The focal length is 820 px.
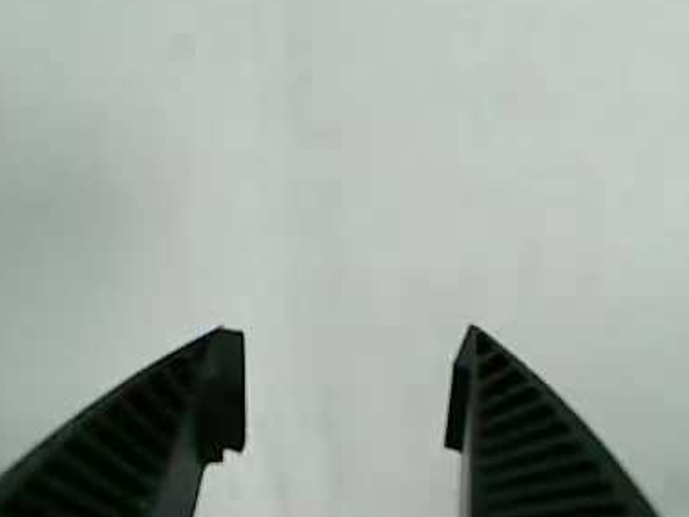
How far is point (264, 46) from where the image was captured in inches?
10.68

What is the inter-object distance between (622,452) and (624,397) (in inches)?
0.63

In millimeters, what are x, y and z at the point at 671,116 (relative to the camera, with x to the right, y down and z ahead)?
(98, -43, 256)

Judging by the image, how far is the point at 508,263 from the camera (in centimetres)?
25.8

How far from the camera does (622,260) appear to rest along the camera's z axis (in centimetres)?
25.4

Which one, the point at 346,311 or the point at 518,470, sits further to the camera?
the point at 346,311

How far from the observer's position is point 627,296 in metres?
0.254

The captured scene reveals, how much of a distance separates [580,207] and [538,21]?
6.0 cm

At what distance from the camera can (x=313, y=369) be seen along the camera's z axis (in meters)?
0.263

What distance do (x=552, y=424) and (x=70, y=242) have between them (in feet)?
0.680

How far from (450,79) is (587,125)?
44 millimetres

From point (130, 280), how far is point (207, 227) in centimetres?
3.2

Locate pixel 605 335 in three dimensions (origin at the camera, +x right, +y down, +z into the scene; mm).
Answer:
(77, 23, 253)

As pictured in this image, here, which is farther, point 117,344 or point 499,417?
point 117,344

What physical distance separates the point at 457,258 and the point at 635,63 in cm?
8.0

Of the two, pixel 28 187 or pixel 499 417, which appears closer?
pixel 499 417

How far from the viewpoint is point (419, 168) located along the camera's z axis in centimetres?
26.3

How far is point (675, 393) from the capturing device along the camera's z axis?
25.0cm

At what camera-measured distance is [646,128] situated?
0.256m

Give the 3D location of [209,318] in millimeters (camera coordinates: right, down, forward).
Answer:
(-44, 20, 267)

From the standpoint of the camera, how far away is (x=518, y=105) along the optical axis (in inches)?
10.25
